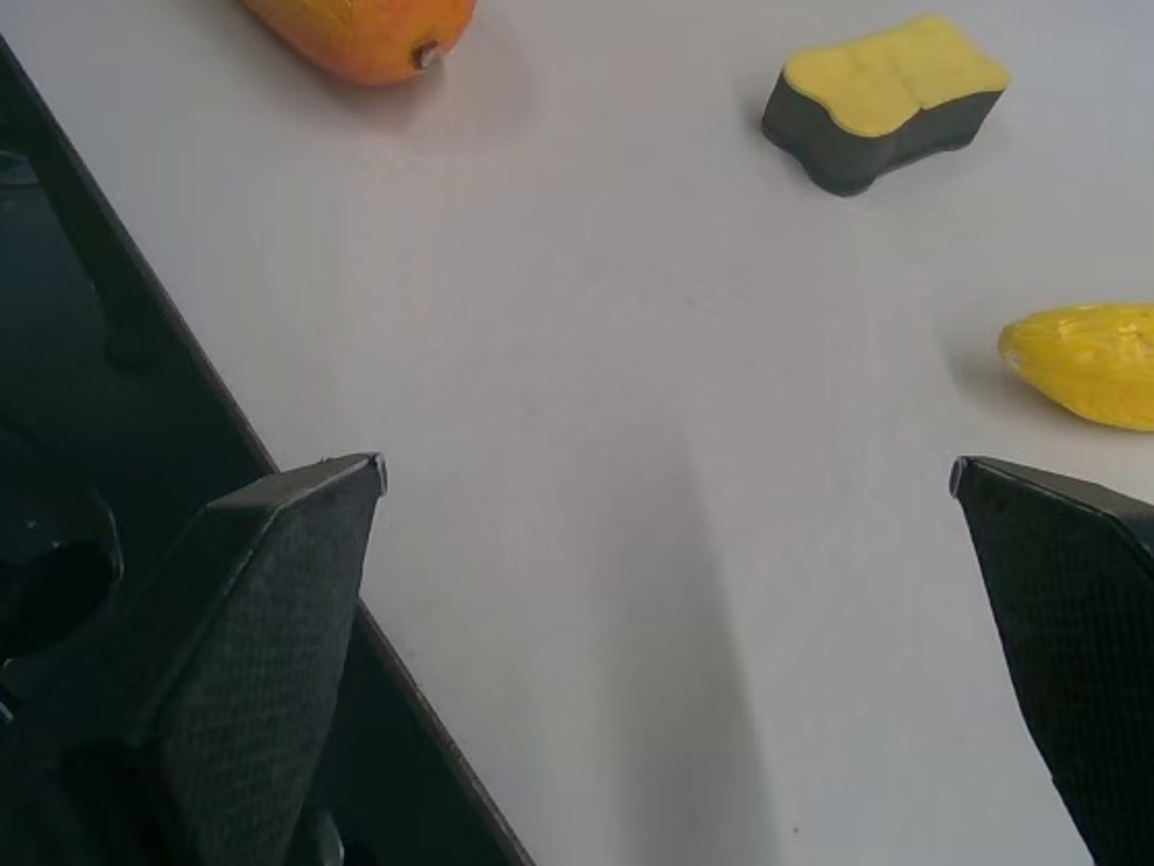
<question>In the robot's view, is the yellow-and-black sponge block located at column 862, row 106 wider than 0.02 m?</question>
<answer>yes</answer>
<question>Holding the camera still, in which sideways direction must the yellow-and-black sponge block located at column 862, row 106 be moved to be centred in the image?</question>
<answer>left</answer>
